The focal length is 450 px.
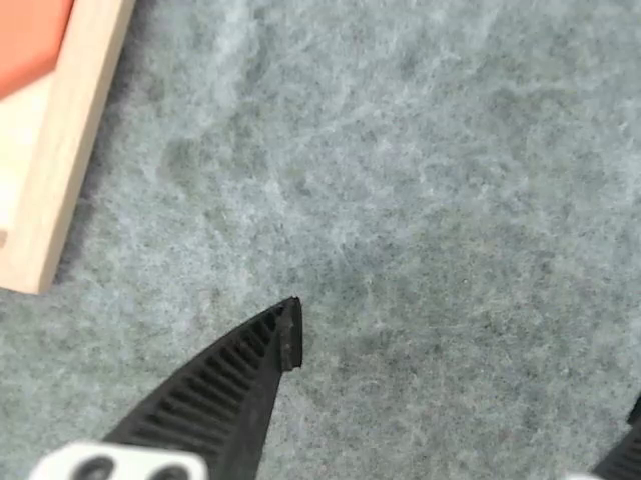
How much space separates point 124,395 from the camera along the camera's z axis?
13.0cm

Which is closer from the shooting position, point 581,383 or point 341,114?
point 341,114

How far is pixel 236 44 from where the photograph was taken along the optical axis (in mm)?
123

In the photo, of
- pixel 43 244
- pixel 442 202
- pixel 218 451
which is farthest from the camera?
pixel 442 202

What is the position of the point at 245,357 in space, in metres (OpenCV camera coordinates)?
(-0.020, 0.027, 0.106)

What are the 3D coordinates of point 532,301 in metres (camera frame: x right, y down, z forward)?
(0.065, 0.020, 0.145)

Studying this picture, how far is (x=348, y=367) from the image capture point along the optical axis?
13.9cm

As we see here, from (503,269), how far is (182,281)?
0.097 meters

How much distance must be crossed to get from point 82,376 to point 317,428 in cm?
7.0

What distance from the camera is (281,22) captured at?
0.124m

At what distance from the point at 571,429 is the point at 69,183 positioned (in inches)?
6.76

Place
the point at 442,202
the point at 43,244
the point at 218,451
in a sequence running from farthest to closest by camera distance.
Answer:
the point at 442,202, the point at 43,244, the point at 218,451

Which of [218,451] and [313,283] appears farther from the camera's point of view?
[313,283]

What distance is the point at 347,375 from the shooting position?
0.456 ft

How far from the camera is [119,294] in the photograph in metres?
0.127

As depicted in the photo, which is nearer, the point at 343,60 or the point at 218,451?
the point at 218,451

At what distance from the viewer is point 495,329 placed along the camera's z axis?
0.145 meters

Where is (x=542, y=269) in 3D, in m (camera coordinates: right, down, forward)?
(0.067, 0.009, 0.144)

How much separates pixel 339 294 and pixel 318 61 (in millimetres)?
67

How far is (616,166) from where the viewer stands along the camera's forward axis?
5.66 inches

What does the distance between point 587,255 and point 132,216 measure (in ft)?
0.457

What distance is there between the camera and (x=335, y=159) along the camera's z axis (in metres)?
0.131

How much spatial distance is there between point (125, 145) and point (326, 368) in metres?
0.086
